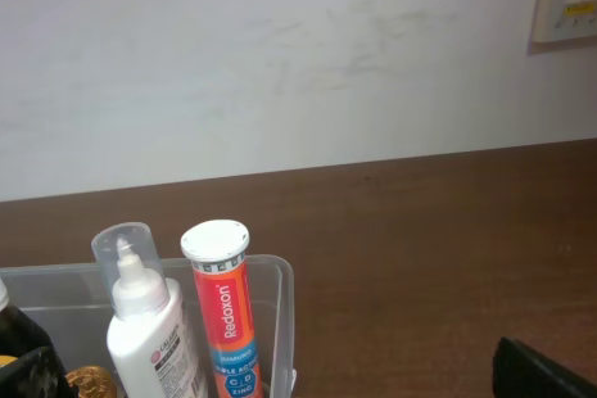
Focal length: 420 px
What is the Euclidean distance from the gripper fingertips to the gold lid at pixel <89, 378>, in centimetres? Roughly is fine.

Straight-line range from the fingertips to the gold lid at pixel <89, 378>: 20 centimetres.

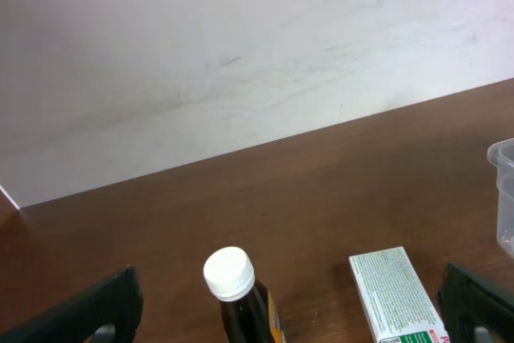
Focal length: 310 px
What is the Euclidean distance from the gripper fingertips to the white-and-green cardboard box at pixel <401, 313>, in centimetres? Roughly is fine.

Straight-line range from the fingertips to the white-and-green cardboard box at pixel <401, 313>: 18 centimetres.

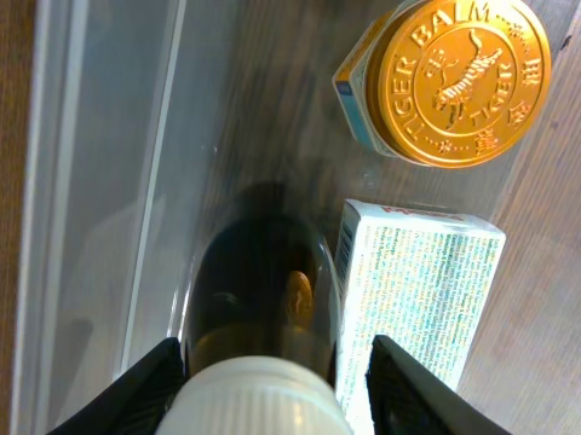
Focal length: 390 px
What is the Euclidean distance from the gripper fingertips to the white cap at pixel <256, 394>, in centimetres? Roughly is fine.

Straight-line range from the fingertips to the white cap at pixel <256, 394>: 3 centimetres.

